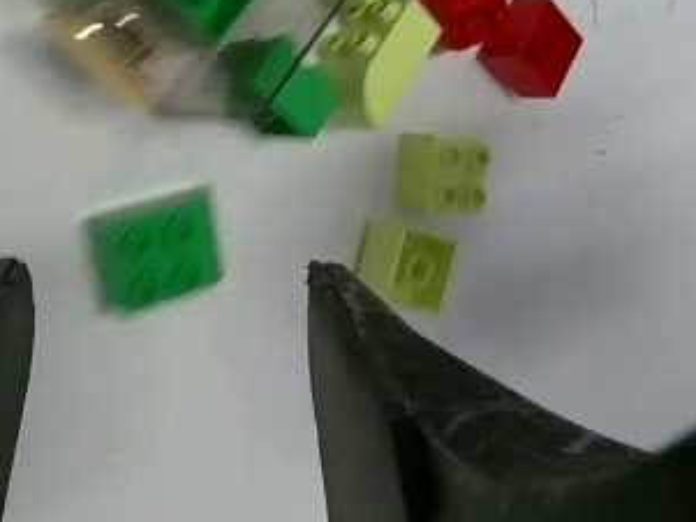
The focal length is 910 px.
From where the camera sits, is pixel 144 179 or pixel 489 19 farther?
pixel 489 19

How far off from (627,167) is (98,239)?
0.969 feet

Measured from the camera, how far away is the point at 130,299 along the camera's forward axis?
0.942ft

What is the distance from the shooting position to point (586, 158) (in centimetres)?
45.7

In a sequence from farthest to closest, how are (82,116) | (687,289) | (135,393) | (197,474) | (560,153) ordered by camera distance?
(687,289) > (560,153) > (197,474) > (135,393) > (82,116)

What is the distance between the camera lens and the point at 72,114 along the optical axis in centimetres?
28.3

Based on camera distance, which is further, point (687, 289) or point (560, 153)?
point (687, 289)

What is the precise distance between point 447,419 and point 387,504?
1.1 cm

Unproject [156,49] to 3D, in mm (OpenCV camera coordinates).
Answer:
(-54, -59, 248)

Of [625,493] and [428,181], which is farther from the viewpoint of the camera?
[428,181]

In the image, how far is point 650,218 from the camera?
1.634ft

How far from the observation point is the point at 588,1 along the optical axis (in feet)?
1.446

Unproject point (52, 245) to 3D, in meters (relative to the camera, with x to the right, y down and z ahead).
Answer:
(-0.096, -0.005, 0.286)

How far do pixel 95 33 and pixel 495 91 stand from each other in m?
0.218

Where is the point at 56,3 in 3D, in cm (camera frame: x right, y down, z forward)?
(-8.8, -7.8, 26.2)

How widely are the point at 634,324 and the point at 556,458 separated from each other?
0.447m

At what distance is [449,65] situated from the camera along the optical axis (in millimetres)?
389

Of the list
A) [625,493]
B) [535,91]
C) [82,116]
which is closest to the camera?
[625,493]

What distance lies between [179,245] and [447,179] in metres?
0.123

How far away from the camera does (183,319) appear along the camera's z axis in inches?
12.75

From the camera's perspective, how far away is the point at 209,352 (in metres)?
0.333

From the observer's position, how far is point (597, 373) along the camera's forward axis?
489 mm

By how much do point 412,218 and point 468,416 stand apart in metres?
0.302
